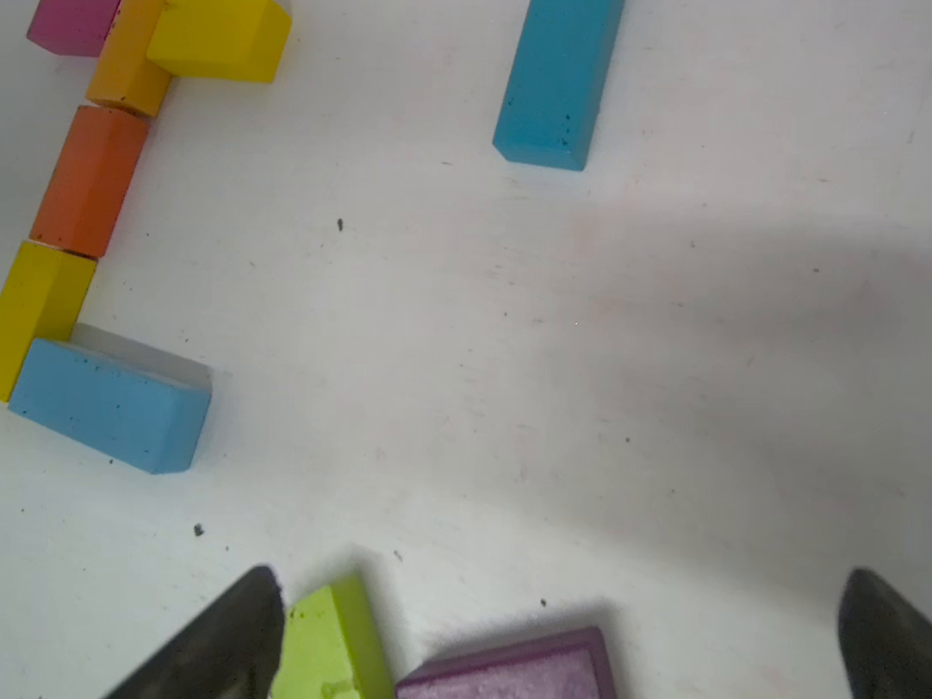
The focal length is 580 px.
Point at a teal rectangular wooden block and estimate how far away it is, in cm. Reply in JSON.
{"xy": [566, 36], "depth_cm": 19.3}
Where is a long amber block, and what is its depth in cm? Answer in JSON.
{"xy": [154, 14], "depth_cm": 26.0}
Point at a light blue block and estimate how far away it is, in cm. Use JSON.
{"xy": [109, 403], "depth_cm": 21.5}
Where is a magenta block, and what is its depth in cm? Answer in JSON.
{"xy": [74, 20], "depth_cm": 27.6}
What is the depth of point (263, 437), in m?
0.208
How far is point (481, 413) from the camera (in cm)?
18.7
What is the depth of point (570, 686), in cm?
14.9
